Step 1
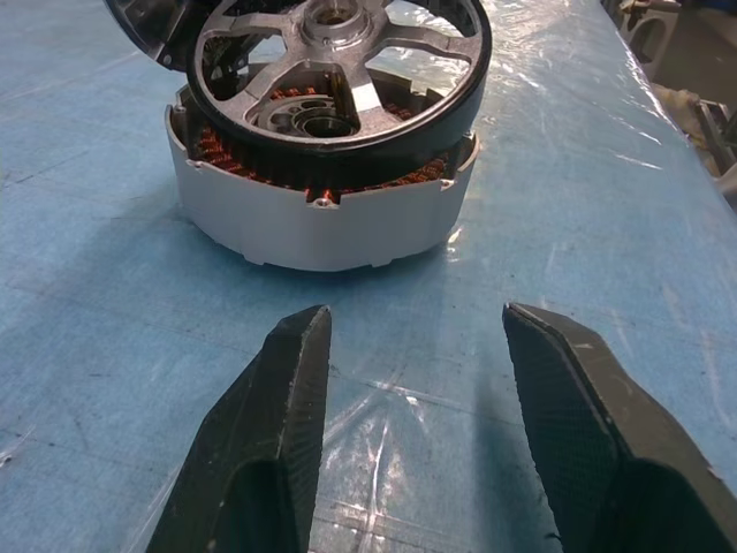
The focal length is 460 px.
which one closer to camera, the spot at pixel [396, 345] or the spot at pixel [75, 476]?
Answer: The spot at pixel [75, 476].
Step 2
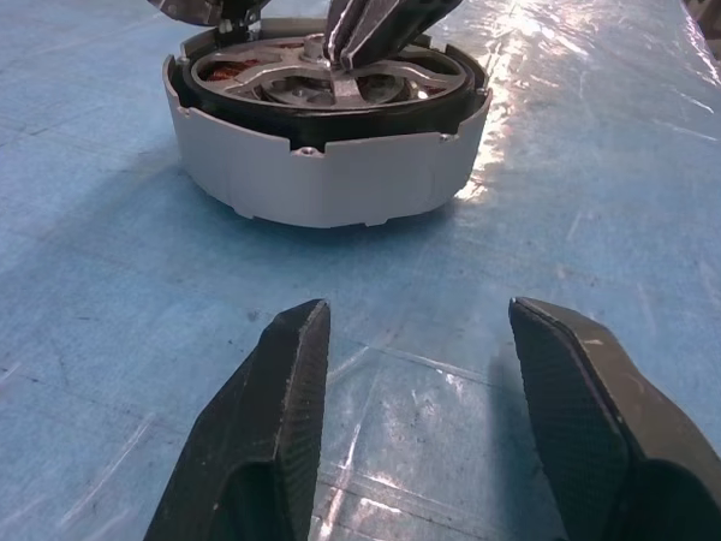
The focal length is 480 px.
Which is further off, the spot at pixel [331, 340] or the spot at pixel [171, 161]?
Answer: The spot at pixel [171, 161].
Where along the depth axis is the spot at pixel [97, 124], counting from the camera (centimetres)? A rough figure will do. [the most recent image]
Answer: Approximately 17 centimeters.
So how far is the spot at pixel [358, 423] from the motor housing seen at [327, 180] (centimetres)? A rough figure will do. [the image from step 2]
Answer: Approximately 6 centimeters.
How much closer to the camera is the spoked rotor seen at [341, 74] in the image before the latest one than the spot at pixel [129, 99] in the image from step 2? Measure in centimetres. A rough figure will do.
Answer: 7 centimeters.
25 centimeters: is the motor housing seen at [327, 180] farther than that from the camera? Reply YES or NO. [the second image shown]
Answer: NO.
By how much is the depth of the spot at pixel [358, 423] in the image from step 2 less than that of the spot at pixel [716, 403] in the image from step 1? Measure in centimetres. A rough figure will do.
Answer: 2 centimeters.
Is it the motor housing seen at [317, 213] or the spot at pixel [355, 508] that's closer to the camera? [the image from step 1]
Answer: The spot at pixel [355, 508].
